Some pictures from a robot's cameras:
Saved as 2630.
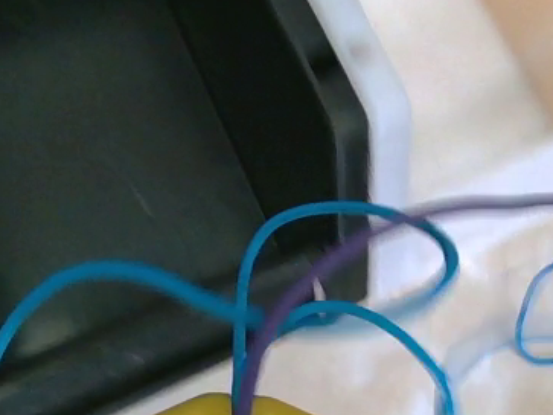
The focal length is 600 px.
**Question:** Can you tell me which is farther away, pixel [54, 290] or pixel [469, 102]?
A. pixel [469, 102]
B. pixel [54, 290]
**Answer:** A.

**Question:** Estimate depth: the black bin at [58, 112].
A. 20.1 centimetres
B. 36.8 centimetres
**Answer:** A.

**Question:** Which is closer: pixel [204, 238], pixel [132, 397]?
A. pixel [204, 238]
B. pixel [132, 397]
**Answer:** B.

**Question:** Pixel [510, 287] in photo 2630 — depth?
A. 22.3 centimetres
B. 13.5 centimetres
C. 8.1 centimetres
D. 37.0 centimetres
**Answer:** A.

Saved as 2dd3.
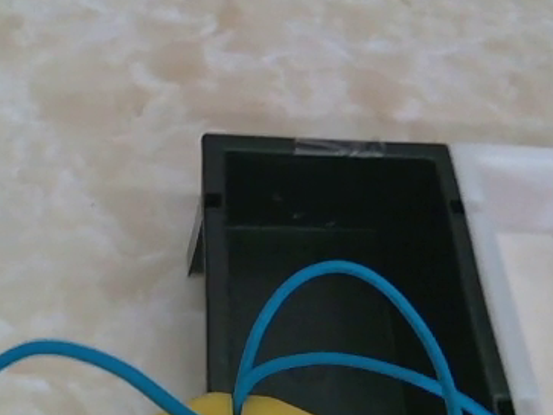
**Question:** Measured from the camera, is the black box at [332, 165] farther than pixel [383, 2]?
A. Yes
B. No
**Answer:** B.

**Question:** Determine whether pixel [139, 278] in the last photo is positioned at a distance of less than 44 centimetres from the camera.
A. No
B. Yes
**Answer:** B.

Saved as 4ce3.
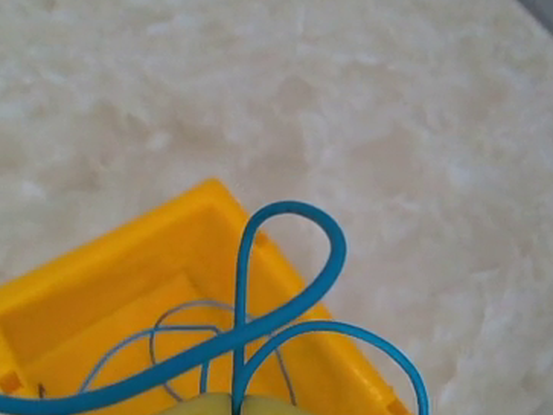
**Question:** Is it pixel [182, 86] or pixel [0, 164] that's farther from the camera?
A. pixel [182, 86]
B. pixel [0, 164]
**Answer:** A.

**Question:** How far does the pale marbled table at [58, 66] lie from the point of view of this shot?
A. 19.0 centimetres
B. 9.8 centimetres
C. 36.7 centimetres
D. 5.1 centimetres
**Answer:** C.

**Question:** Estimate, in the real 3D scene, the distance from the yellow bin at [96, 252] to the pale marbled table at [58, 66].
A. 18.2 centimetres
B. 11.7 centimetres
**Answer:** A.

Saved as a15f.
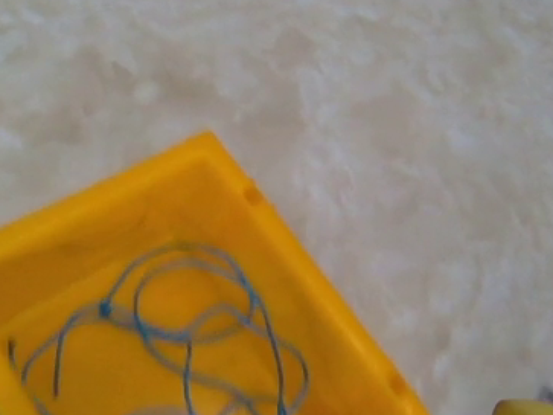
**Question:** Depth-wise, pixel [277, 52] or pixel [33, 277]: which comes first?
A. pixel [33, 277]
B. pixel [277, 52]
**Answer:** A.

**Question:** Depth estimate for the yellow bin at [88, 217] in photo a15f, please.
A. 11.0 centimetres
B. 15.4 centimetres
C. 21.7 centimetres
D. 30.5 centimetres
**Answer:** C.

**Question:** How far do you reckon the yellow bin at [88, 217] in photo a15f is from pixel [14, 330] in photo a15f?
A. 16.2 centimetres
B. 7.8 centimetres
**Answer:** B.

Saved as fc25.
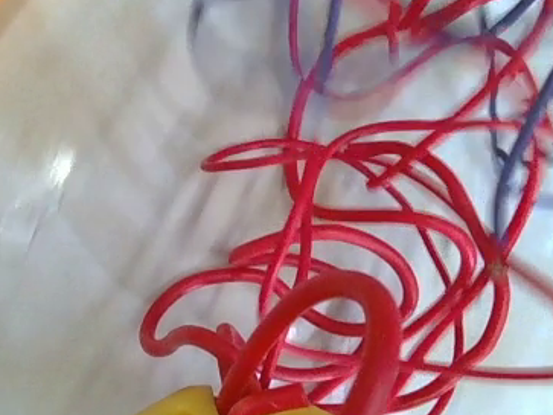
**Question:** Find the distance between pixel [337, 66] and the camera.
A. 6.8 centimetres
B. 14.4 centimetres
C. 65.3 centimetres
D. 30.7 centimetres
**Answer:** B.

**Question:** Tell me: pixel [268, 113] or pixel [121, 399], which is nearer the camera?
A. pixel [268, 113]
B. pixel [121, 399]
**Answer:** B.

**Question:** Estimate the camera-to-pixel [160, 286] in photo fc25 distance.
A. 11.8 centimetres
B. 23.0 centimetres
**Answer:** A.

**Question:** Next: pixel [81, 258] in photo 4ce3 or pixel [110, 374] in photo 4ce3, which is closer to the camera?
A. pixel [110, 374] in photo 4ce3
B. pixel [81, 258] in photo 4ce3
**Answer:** B.

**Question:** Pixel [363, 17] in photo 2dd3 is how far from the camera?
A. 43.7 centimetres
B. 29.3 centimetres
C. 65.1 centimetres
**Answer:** A.

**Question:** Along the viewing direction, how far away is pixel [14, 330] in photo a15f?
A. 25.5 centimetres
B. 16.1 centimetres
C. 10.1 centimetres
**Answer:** A.

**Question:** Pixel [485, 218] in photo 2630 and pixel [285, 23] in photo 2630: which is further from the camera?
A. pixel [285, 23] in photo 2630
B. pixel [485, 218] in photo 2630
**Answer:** B.

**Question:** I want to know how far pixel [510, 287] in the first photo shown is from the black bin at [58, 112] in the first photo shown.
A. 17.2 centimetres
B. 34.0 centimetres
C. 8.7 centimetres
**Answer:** A.

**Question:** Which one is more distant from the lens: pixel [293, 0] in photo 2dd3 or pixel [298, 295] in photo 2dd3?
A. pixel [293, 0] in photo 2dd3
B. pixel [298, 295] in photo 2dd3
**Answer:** A.

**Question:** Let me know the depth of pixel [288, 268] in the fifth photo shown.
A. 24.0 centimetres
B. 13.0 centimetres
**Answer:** B.

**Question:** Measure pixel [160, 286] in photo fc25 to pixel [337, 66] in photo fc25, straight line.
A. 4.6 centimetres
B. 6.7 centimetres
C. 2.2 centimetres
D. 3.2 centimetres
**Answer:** B.

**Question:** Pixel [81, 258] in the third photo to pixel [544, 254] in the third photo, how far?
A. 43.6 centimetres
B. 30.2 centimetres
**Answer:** B.

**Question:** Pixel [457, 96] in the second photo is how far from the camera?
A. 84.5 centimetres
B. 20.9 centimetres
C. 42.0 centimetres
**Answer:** C.

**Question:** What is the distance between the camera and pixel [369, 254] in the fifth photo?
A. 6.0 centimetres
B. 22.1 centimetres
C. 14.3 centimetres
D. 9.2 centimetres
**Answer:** C.

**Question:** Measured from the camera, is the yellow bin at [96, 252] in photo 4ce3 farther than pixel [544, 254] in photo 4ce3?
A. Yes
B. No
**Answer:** B.

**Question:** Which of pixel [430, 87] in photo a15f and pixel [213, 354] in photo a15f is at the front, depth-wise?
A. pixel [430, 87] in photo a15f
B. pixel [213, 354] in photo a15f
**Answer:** B.

